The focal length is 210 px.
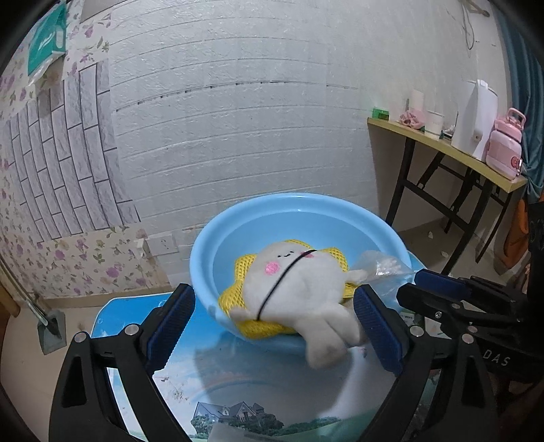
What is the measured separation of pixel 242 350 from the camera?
21.3cm

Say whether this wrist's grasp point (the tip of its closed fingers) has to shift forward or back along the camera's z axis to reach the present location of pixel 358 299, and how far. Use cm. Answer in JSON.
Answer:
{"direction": "back", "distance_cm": 2.6}

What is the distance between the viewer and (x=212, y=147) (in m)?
0.585

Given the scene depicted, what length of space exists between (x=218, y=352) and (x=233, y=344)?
0.021 m

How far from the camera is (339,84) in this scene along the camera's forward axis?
56.1 cm

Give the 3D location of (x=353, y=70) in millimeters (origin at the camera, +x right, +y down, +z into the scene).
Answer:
(280, -548, 537)

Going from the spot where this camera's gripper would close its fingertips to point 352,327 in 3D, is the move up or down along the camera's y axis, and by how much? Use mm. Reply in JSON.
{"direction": "down", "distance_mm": 21}

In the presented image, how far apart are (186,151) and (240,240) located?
1.392 feet

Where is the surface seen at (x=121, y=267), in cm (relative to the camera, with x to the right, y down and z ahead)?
(-65.0, 17.1, 70.9)

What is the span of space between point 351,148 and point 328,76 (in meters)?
0.291

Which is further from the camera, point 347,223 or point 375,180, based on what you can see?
point 375,180

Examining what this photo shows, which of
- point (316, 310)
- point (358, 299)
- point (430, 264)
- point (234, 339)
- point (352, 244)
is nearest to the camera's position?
point (358, 299)

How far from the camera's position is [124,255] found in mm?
685

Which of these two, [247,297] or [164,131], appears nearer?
[247,297]

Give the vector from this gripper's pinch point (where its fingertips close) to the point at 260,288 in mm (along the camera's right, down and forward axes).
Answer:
(-8, 7, 8)

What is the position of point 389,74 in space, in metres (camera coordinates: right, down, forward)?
(0.456, -0.602, 0.562)

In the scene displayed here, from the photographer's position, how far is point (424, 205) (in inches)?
43.22

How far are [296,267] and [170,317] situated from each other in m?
0.087

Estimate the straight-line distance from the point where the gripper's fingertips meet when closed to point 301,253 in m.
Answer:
0.033

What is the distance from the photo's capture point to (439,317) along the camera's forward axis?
9.5 centimetres

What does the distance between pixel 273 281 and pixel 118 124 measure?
646 millimetres

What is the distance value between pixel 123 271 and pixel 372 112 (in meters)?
1.213

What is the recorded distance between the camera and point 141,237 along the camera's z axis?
26.37 inches

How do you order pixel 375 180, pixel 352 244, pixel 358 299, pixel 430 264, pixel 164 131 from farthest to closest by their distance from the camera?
1. pixel 430 264
2. pixel 375 180
3. pixel 164 131
4. pixel 352 244
5. pixel 358 299

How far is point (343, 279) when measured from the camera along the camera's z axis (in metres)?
0.151

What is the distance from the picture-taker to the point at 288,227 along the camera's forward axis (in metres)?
0.330
